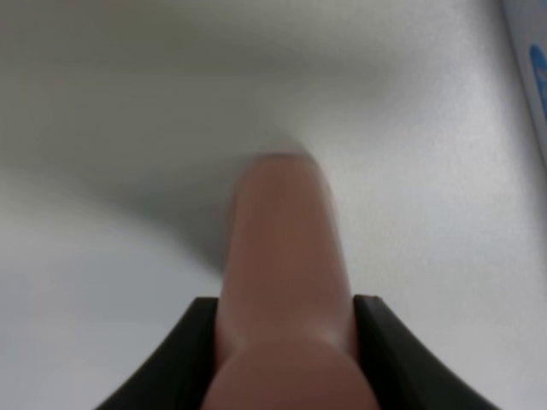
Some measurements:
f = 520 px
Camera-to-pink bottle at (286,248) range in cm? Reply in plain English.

Depth: 11.2 centimetres.

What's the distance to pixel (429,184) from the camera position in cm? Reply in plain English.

About 14.8 centimetres.

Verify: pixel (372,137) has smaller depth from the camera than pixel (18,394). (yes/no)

yes

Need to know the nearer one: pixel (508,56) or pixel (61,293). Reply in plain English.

Pixel (508,56) is nearer.

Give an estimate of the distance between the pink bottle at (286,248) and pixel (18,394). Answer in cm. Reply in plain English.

It's about 13.0 centimetres.

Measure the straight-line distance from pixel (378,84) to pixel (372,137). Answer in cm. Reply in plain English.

Estimated: 1.5 centimetres.

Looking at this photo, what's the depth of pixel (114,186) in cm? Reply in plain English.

14.7 centimetres, roughly.

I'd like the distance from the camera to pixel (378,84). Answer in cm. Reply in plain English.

That's 13.4 centimetres.

